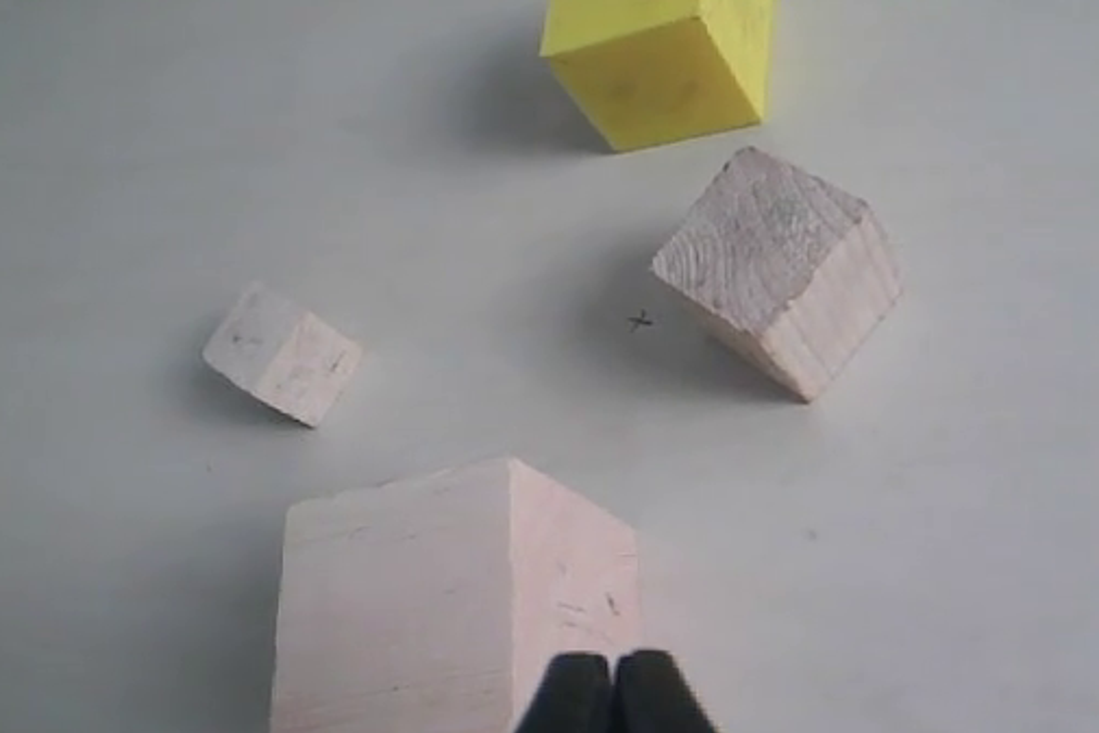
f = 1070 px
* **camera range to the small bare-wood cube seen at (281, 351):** 41.7 cm
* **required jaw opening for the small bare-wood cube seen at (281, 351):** 5.4 cm
